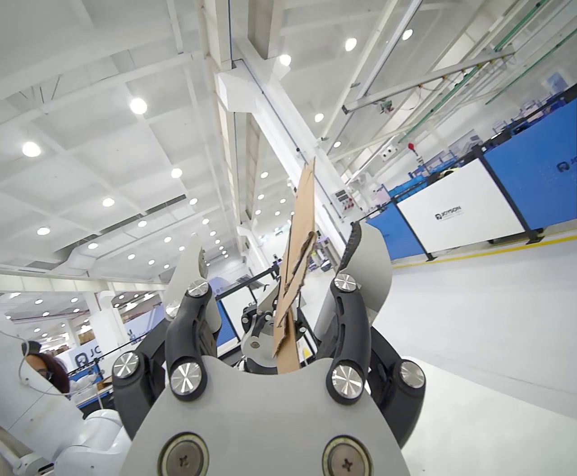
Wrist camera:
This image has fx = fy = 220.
In this photo, of the point at 188,88 and the point at 271,93, the more distant one is the point at 188,88.
In this photo, of the point at 88,207 and the point at 241,217, the more distant one is the point at 241,217.
In this photo, of the point at 134,372 and the point at 386,37, the more distant one is the point at 386,37.
From the viewpoint of this photo, the point at 241,247 is 5.96 m away.
Taking depth into account, the point at 134,372 and the point at 241,217 are 6.11 m apart.
